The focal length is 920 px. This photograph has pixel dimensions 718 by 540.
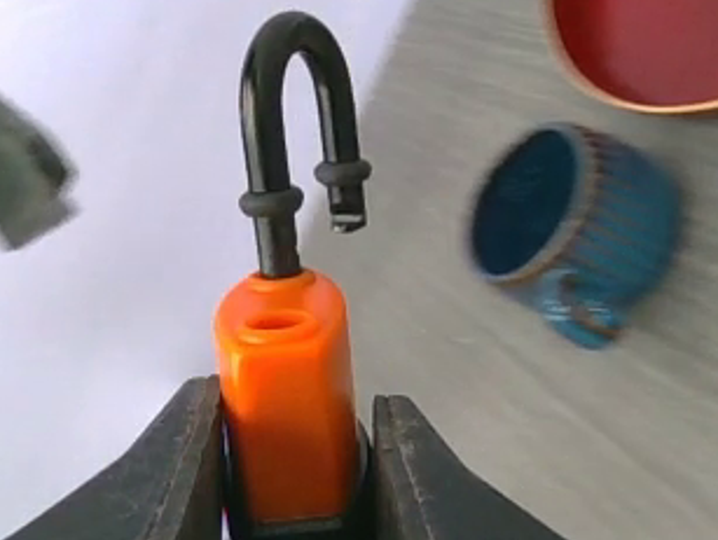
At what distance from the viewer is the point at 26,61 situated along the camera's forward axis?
698 millimetres

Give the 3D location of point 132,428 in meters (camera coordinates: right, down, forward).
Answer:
(-0.212, 0.148, 0.841)

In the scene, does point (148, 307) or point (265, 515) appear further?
point (148, 307)

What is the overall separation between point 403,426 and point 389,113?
584 mm

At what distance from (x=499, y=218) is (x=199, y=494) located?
355 mm

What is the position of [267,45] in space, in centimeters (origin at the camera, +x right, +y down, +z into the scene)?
(-1.4, -3.5, 14.4)

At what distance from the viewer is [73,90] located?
0.718 meters

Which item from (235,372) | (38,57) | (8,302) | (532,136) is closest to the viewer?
(235,372)

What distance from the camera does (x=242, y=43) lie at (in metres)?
0.753

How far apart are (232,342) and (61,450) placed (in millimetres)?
761

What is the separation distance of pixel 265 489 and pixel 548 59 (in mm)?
456

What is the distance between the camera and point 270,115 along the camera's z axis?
0.142 metres

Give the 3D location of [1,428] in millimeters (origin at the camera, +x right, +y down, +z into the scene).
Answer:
(-319, 141, 795)

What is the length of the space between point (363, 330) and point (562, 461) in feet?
0.709

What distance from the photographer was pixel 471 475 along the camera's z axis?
102mm

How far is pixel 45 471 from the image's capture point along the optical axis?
0.825 m

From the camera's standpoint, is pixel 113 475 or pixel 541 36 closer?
pixel 113 475

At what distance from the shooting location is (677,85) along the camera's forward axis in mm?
436

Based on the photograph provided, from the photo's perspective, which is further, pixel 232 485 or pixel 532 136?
pixel 532 136

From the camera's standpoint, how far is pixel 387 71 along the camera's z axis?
0.716 m

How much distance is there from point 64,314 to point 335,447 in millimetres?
700

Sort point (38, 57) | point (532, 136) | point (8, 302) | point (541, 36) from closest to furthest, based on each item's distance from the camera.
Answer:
1. point (532, 136)
2. point (541, 36)
3. point (38, 57)
4. point (8, 302)

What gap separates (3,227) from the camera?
250 mm
